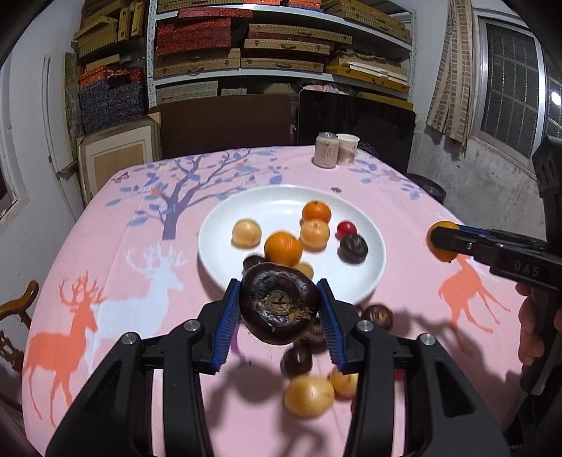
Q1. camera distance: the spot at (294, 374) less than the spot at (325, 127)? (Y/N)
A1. Y.

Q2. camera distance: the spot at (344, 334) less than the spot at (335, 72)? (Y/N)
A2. Y.

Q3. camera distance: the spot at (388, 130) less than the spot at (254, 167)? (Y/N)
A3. N.

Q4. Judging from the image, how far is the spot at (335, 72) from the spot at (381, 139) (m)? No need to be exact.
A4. ~0.60 meters

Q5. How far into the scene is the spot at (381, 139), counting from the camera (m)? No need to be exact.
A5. 1.38 meters from the camera.

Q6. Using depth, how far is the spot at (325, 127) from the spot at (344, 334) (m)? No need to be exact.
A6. ~1.40 meters

